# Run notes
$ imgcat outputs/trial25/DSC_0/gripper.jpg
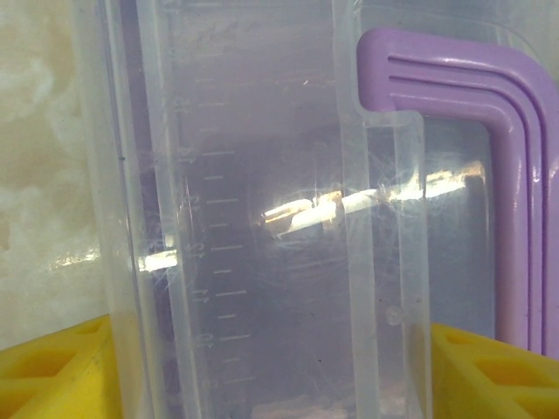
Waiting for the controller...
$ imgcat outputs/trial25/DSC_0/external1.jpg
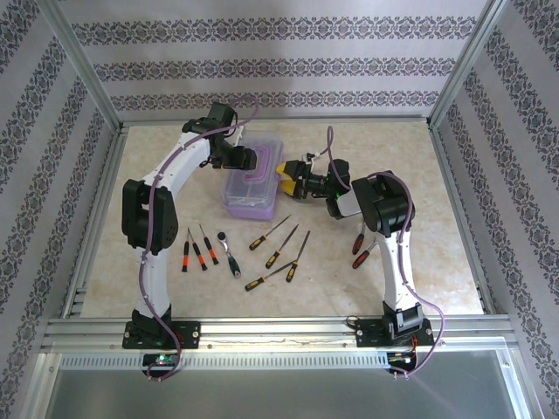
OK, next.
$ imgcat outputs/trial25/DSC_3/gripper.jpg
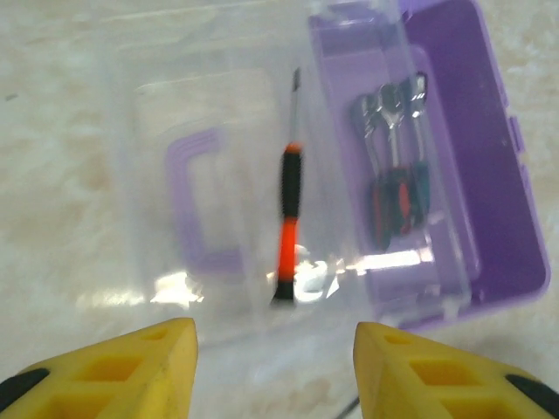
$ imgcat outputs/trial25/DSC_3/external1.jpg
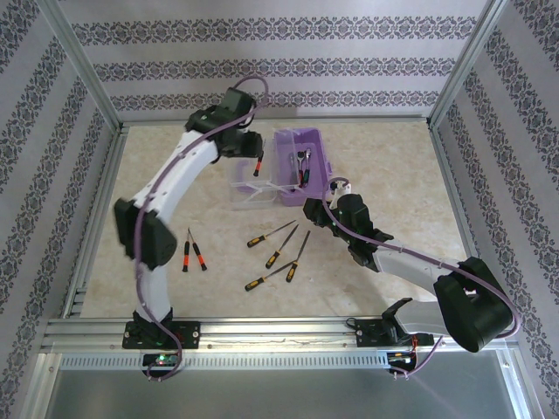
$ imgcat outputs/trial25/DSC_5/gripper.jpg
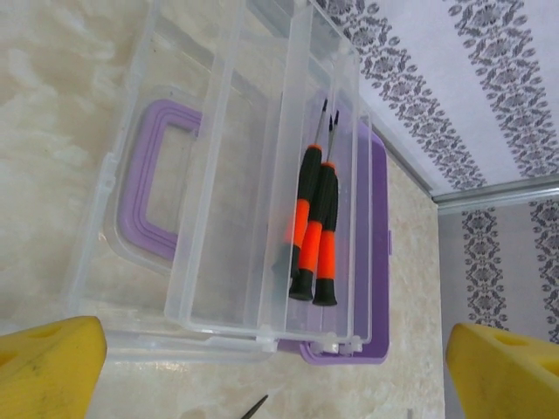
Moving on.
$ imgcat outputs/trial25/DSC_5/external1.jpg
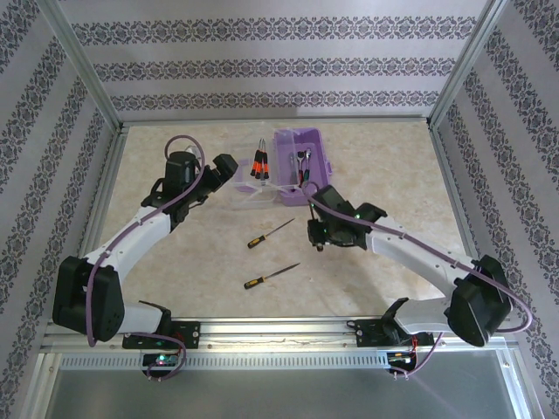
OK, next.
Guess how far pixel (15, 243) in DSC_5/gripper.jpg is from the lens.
around 7.9 in

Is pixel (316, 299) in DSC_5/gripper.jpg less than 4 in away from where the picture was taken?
no

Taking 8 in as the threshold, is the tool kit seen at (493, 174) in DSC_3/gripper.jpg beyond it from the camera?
yes

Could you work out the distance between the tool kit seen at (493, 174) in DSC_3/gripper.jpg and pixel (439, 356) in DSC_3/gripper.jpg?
around 11.3 in

